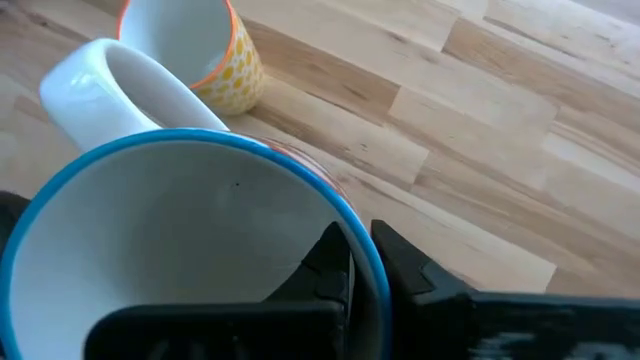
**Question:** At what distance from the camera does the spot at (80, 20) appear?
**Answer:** Approximately 35.1 centimeters.

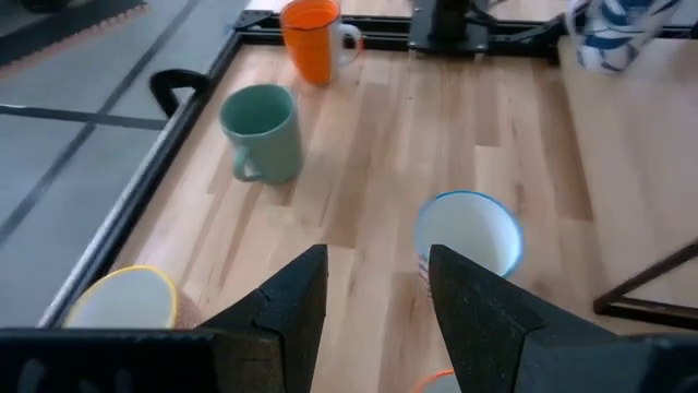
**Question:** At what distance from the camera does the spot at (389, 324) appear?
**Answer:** Approximately 34.9 centimeters.

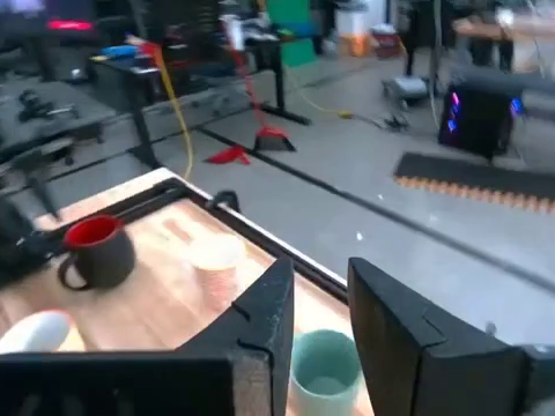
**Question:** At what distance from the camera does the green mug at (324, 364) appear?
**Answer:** Approximately 48.9 centimeters.

